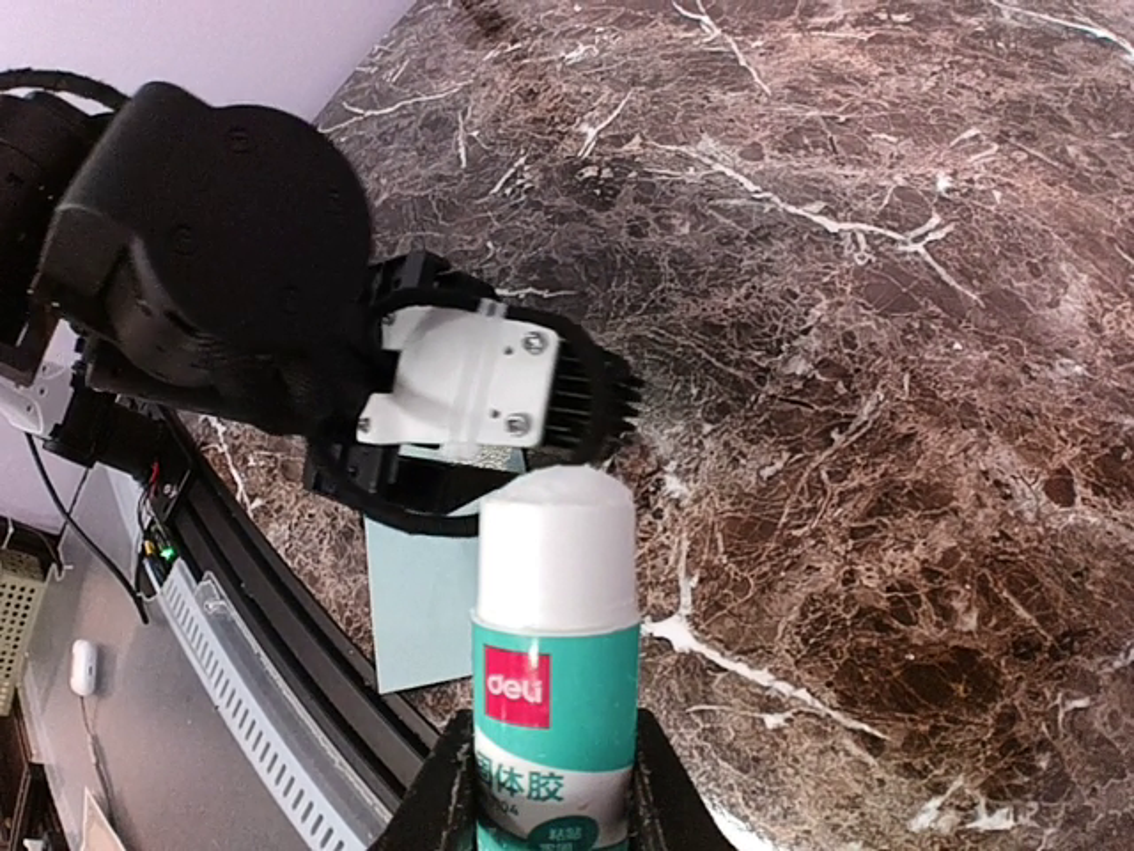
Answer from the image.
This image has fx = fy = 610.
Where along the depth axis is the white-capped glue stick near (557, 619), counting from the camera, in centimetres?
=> 7.1cm
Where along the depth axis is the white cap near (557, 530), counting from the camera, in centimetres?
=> 7.3cm
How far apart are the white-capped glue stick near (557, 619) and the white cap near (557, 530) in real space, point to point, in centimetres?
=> 1.1cm
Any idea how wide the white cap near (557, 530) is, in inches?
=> 0.8in
